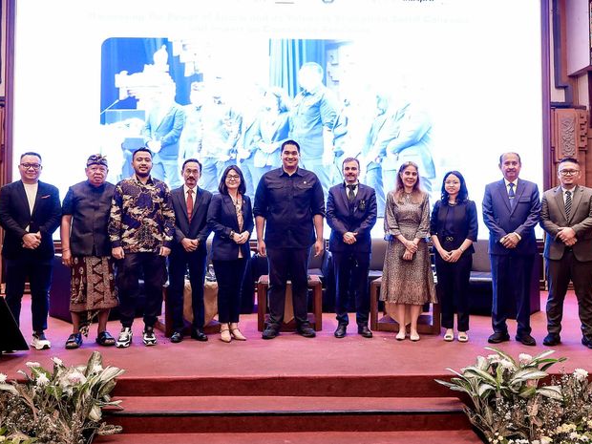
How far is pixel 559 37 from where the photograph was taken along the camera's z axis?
6.87 meters

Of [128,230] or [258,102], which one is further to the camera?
[258,102]

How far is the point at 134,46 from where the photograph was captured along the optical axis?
6.33 meters

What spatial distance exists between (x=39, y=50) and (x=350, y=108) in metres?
3.81

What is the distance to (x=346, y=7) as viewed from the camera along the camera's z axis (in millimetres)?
6410

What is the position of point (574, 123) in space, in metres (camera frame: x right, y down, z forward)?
(3.51, -1.24, 6.77)

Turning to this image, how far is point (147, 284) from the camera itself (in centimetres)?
390

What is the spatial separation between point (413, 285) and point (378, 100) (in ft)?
10.0

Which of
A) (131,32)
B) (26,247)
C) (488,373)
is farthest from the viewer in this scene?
(131,32)

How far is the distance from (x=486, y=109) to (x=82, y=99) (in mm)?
4844

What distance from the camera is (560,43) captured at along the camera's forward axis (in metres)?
6.87

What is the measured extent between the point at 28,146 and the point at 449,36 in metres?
5.24

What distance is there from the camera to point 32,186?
154 inches

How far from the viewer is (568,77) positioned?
6918 millimetres

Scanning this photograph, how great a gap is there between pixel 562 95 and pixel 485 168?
156cm

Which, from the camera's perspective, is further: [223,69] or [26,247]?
[223,69]

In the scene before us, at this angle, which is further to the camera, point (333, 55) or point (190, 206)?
point (333, 55)

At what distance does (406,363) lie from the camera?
3.35 meters

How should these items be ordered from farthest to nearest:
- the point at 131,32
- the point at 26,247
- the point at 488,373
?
the point at 131,32 → the point at 26,247 → the point at 488,373

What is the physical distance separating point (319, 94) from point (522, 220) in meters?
3.26

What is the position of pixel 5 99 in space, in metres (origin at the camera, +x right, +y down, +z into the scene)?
(-3.53, -1.48, 6.52)

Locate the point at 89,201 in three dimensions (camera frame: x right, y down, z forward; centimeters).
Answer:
(-148, -14, 385)

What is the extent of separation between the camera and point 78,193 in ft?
12.7
